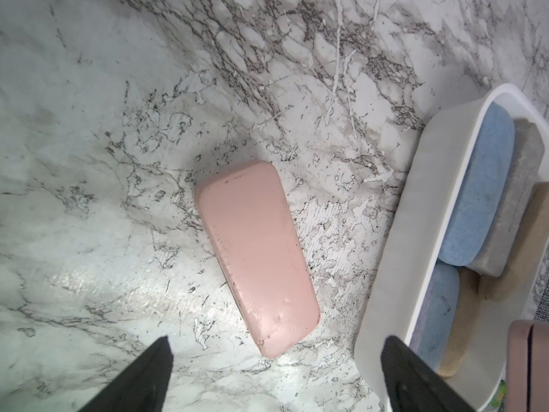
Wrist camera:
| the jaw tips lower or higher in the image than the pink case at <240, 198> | Lower |
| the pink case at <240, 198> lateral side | Left |
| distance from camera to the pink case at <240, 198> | 7.0 inches |
